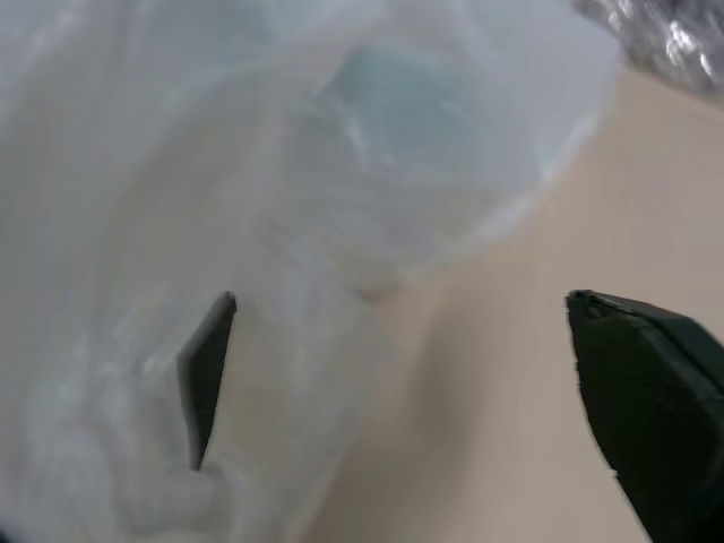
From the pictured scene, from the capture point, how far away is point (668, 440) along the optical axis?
66 millimetres

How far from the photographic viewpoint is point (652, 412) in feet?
0.227

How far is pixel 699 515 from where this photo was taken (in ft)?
0.198

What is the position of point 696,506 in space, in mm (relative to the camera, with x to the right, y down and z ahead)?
(46, 32, 60)

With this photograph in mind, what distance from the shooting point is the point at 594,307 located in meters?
0.085

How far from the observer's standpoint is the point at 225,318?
0.098m

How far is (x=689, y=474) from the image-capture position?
0.199 feet

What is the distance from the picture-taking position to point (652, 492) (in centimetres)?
6.7

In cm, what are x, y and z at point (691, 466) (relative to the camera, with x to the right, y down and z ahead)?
(4.6, 2.7, 6.1)

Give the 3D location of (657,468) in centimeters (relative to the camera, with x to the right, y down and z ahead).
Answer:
(4.6, 3.0, 6.7)

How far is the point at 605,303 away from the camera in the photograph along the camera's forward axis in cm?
8.2

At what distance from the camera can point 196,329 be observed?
3.50 inches
